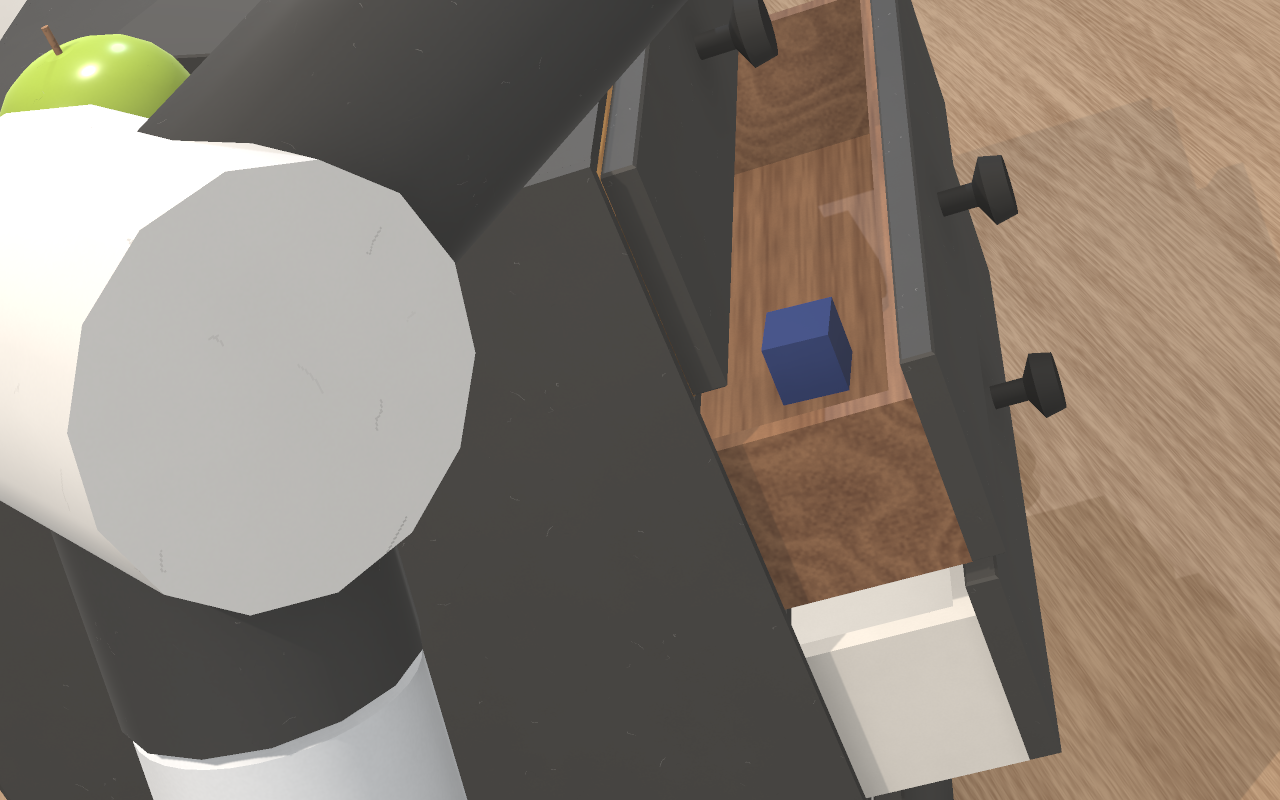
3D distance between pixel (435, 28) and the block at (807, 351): 49.2 centimetres.
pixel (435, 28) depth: 40.4 centimetres.
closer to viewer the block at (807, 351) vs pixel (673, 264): Pixel (673, 264).
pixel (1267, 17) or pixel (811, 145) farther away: Pixel (1267, 17).
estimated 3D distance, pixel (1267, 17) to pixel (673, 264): 83.5 centimetres.
